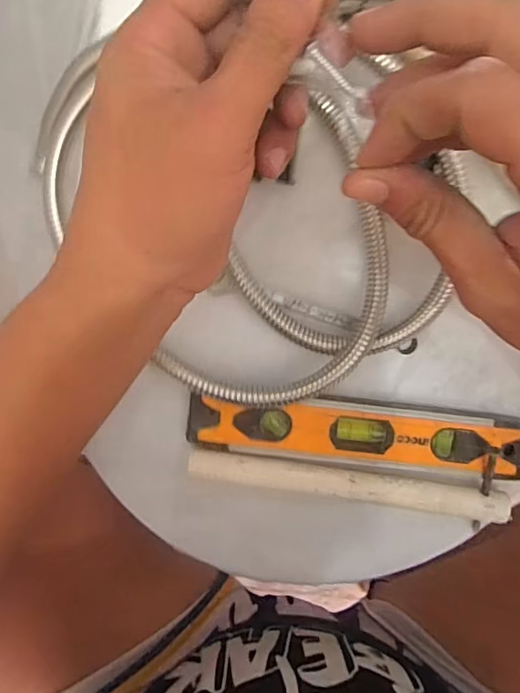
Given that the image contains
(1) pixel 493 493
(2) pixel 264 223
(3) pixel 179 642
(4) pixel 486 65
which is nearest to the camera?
(4) pixel 486 65

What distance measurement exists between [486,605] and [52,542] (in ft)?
1.378

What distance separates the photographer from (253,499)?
34.6cm

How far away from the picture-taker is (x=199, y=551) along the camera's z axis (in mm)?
347

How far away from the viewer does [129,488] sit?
13.25 inches

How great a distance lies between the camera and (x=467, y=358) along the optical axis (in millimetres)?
326

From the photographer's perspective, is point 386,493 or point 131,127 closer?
point 131,127

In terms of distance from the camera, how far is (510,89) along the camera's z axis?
13.1cm

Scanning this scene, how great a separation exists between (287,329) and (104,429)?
137 millimetres

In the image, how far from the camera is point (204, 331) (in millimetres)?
315

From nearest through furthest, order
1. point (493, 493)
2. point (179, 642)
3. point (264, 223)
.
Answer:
1. point (264, 223)
2. point (493, 493)
3. point (179, 642)

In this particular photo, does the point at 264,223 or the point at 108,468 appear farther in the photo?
the point at 108,468

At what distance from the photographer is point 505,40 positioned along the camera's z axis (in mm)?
142

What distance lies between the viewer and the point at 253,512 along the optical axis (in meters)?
0.346

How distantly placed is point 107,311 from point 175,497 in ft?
0.666

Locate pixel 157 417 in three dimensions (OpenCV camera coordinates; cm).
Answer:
(-6.9, 4.7, 33.5)

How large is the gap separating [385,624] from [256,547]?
0.244m

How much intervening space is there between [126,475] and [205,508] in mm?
58

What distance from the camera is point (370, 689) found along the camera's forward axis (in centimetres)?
30.7

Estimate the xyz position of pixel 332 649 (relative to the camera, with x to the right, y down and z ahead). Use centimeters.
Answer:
(4.9, 20.4, 35.5)

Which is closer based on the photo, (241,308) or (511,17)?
(511,17)

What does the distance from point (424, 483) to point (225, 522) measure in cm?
13.5

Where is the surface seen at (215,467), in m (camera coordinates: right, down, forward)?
(-0.028, 0.075, 0.318)
